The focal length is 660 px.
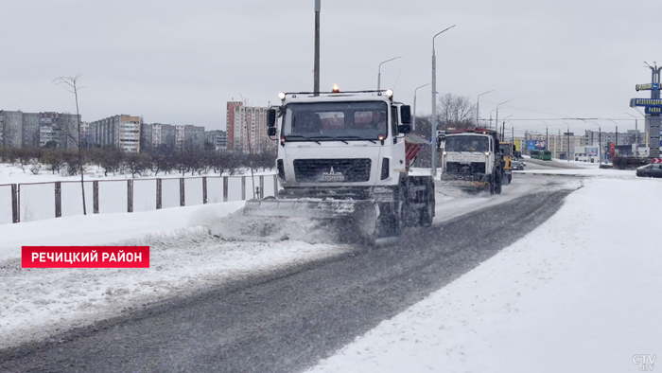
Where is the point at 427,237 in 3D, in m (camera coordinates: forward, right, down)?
(13.95, 2.05, 1.07)

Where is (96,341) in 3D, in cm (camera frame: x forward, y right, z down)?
(586, -208, 137)

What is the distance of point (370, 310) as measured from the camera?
708 centimetres

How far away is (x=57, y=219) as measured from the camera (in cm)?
1503

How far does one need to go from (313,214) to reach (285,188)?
1.35 metres

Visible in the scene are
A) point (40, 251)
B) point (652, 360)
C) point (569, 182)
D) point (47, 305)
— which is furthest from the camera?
point (569, 182)

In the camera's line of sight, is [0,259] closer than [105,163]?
Yes

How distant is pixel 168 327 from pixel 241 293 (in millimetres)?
1692

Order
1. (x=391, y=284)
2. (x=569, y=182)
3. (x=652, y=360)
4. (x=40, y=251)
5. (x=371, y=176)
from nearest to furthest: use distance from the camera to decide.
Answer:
1. (x=652, y=360)
2. (x=391, y=284)
3. (x=40, y=251)
4. (x=371, y=176)
5. (x=569, y=182)

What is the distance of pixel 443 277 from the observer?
9.01 meters

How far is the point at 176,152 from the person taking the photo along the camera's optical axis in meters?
51.0

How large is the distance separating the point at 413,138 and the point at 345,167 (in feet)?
15.2

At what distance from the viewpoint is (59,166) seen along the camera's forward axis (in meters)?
43.9

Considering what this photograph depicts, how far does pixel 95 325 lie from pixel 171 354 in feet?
4.48

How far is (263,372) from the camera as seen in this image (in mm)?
4961

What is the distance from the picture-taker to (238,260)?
10297 millimetres

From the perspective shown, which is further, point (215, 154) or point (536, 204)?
point (215, 154)

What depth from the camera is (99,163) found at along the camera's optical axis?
4716 cm

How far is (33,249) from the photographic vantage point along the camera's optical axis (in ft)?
35.2

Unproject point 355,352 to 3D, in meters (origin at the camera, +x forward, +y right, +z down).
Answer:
(5.39, 0.20, 1.35)

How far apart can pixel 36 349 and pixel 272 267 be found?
4.52 m

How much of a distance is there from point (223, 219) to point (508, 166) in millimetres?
30270

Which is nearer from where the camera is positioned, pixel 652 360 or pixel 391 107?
pixel 652 360
